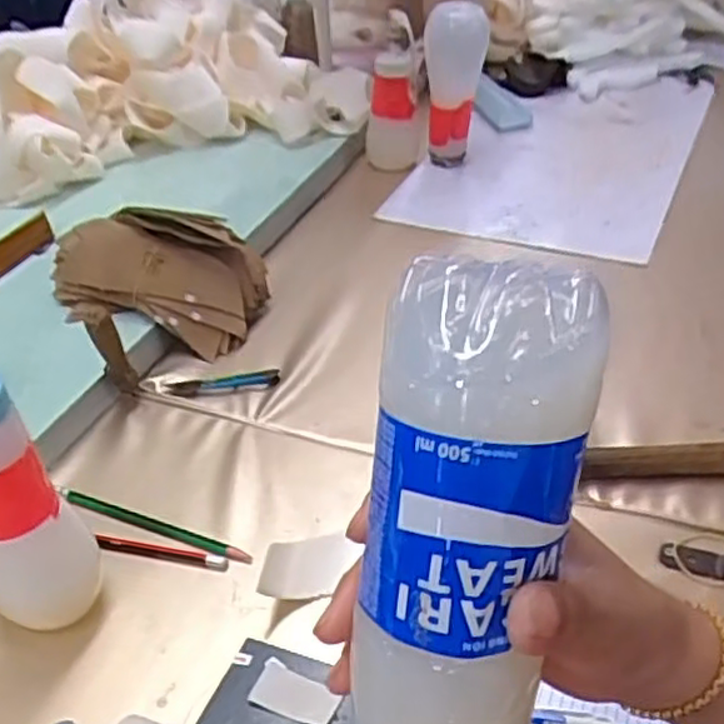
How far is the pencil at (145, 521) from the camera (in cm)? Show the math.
Opposite edges: (63, 494), (252, 559)
Actual size parallel to the image plane ~ 14.4 cm
Size in the image = sqrt((252 - 63)**2 + (559 - 494)**2) = 200 px
Focal length ~ 810 px
Distance = focal length * actual size / size in the image = 810 * 14.4 / 200 = 58.3 cm
